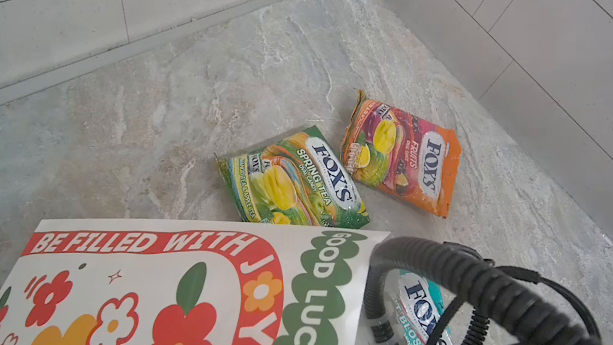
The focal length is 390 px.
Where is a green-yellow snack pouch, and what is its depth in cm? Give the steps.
Position in the image: (290, 183)
Edges: (238, 210), (346, 172)
Size in pixels = √((346 - 238)² + (210 - 172)²) = 114 px
True size ≈ 13.9 cm
Depth = focal length × true size / size in pixels = 390 × 13.9 / 114 = 47.6 cm
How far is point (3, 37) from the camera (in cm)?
41.5
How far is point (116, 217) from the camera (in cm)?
40.7
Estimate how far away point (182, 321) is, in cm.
20.0
